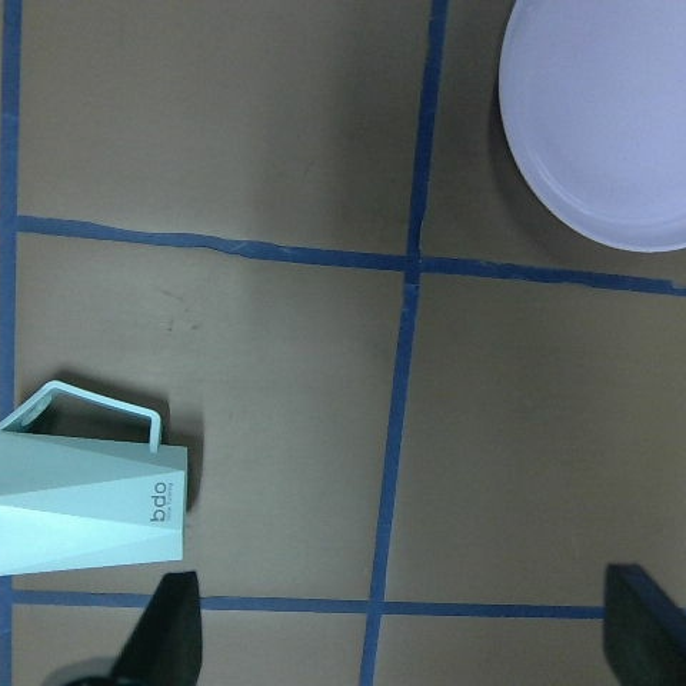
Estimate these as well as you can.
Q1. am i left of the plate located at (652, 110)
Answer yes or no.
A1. yes

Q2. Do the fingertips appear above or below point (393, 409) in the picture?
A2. The fingertips appear below point (393, 409) in the picture.

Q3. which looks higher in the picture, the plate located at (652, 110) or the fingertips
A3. In the picture, the plate located at (652, 110) appears higher than the fingertips.

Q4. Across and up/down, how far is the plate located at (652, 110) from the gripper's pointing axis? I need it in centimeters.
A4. The gripper should go 17.7 centimeters right and 17.5 centimeters up.

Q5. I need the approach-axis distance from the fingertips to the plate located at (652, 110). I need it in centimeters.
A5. Around 27.8 centimeters to go.

